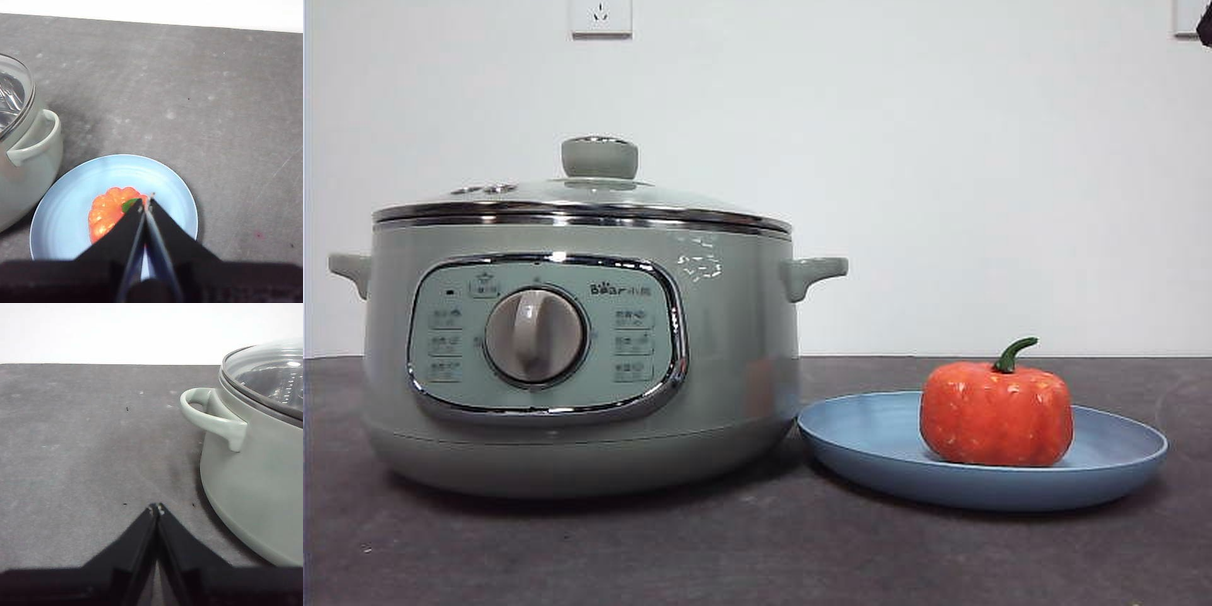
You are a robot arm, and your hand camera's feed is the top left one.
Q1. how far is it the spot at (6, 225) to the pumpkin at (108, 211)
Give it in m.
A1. approx 0.131 meters

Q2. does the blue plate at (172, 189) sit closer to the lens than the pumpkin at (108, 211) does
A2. no

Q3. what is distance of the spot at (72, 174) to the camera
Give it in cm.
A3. Somewhere near 39.4 centimeters.

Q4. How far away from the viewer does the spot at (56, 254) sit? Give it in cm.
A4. About 33.8 centimeters from the camera.

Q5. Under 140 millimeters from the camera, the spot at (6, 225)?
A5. no

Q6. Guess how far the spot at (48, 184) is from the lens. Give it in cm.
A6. The camera is 37.1 centimeters from the spot at (48, 184).

